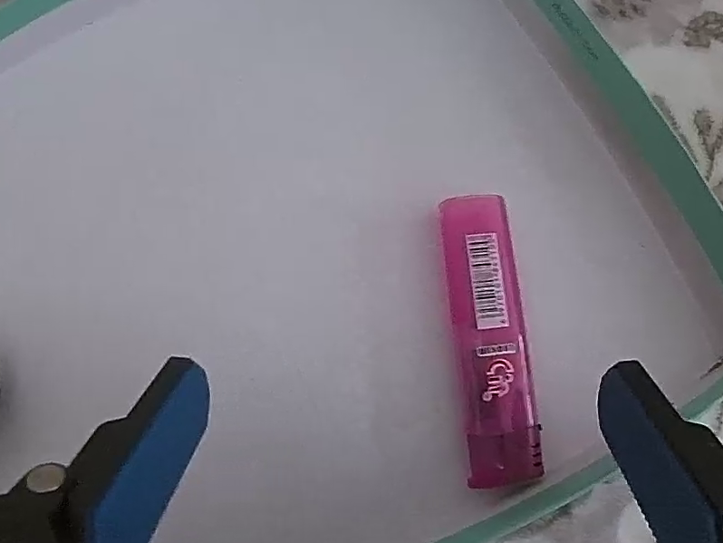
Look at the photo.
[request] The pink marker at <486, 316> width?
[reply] About 1.8 cm.
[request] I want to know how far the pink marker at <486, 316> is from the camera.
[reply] About 14.4 cm.
